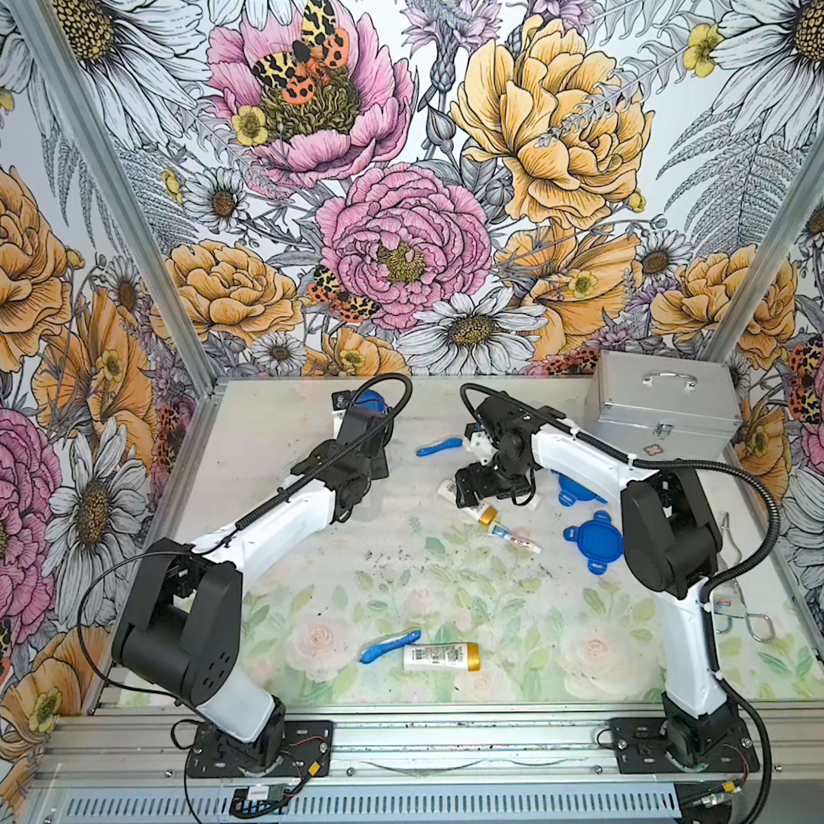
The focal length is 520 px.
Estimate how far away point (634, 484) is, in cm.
57.7
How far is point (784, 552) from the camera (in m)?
1.006
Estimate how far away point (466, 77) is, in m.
0.804
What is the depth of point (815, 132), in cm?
86.2
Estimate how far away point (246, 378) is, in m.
1.266
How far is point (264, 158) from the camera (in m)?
0.889
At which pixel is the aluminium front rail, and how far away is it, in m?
(527, 771), 0.747 m
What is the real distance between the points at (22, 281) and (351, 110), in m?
0.544
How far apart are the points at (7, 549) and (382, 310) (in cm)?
75.4
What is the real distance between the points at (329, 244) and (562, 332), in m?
0.539
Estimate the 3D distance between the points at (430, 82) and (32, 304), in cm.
67.0
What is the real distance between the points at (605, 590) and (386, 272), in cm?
73.2
